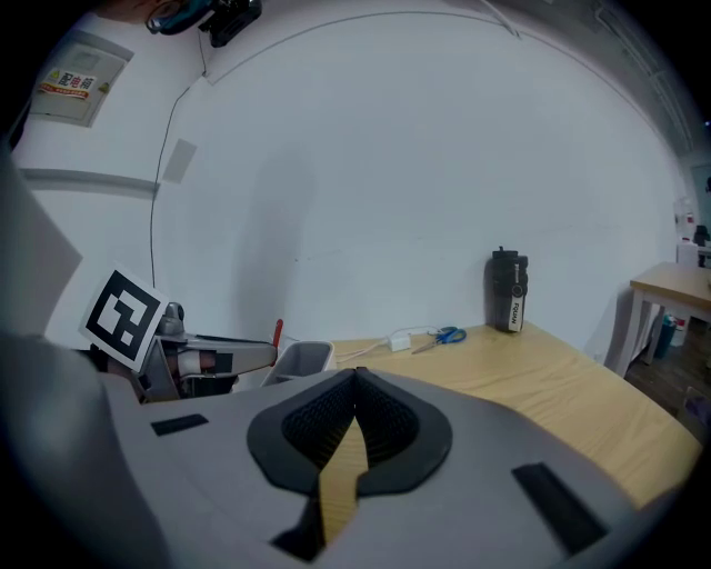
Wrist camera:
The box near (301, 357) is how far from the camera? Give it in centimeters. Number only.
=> 28.3
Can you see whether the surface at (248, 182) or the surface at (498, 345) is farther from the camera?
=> surface at (248, 182)
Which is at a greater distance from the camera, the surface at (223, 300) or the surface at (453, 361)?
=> surface at (223, 300)
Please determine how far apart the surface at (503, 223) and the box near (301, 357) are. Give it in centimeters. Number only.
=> 56.2
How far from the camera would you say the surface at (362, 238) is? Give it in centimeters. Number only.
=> 40.6
